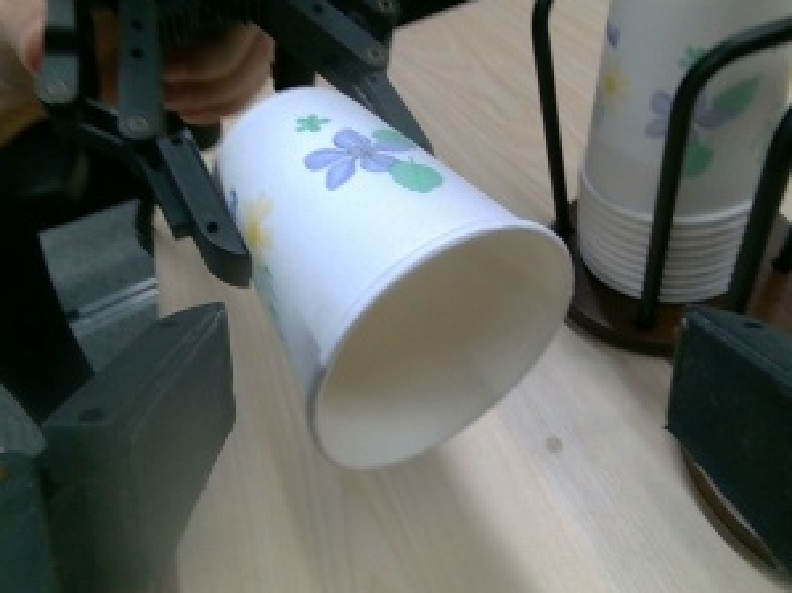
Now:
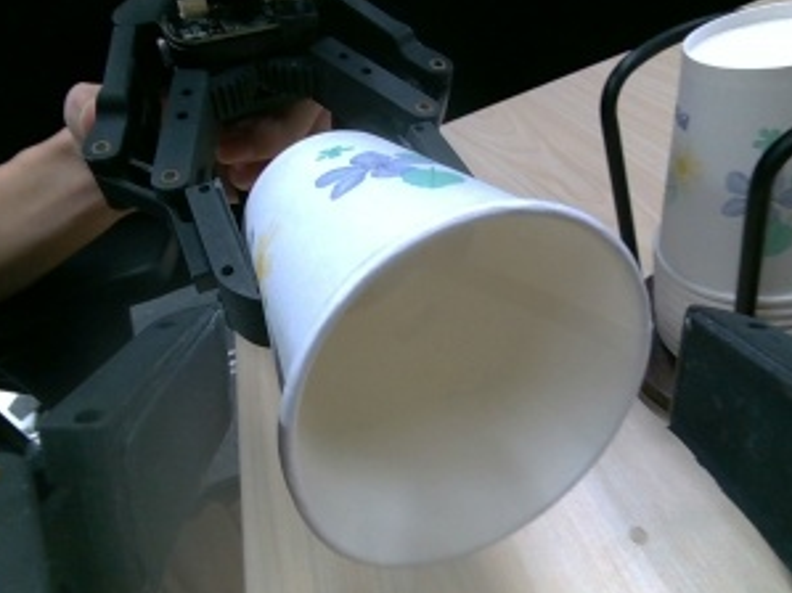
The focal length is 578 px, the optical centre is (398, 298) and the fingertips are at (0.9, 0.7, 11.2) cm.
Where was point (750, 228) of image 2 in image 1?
[671, 152]
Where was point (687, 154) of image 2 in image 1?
[615, 73]
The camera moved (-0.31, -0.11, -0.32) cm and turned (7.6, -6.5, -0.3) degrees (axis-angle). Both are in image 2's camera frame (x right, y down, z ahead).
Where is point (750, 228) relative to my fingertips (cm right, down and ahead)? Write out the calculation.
In image 1: (671, 152)
Lens distortion: small
With the camera's turn undone = (671, 152) rotated by (-7.6, 6.5, 0.3) degrees = (749, 227)
Shift in x = 749 - 750 = -1 px, too small to triangulate
Depth by eye: about 16.7 cm
Right of the camera = (x - centre x) * depth / focal length = (750 - 398) * 16.7 / 578 = 10.2 cm
Down from the camera = (y - centre y) * depth / focal length = (228 - 298) * 16.7 / 578 = -2.0 cm
Offset = (right, down, depth) - fingertips = (10.2, -2.0, 16.7) - (0.9, 0.7, 11.2) = (9.3, -2.7, 5.5) cm
If I closed now, would that point be between the fingertips? no
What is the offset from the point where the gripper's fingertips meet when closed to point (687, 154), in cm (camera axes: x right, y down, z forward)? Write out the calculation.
In image 1: (615, 73)
Lens distortion: small
With the camera's turn undone = (615, 73) rotated by (-7.6, 6.5, 0.3) degrees = (683, 150)
Shift in x = 683 - 687 = -4 px, too small to triangulate
Depth by eye: about 19.3 cm
Right of the camera = (x - centre x) * depth / focal length = (687 - 398) * 19.3 / 578 = 9.7 cm
Down from the camera = (y - centre y) * depth / focal length = (154 - 298) * 19.3 / 578 = -4.8 cm
Offset = (right, down, depth) - fingertips = (9.7, -4.8, 19.3) - (0.9, 0.7, 11.2) = (8.8, -5.5, 8.1) cm
If I closed now, would that point be between the fingertips? no
